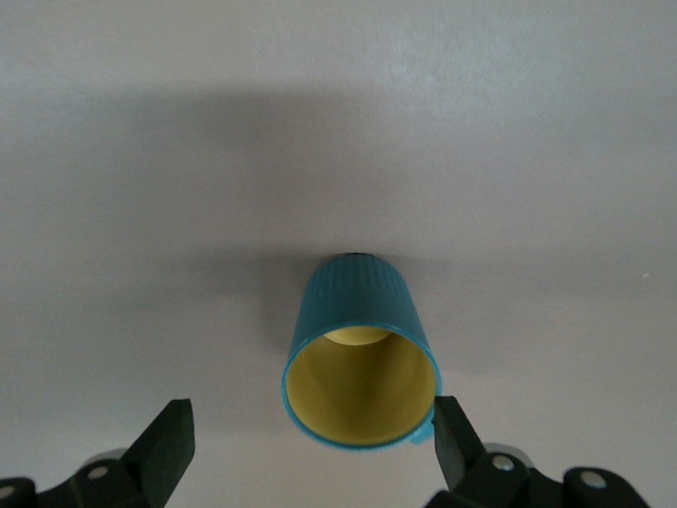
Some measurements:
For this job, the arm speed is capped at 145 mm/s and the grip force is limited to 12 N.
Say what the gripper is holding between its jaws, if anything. Nothing, the jaws are open
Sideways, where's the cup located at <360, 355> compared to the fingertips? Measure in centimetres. 2.6 centimetres to the right
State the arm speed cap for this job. The arm speed is capped at 145 mm/s.
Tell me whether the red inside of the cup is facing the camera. The inside of the cup does face the camera, but it is yellow, not red.
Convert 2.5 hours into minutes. 2.5 hours is 150 minutes.
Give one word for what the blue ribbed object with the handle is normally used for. Drinking
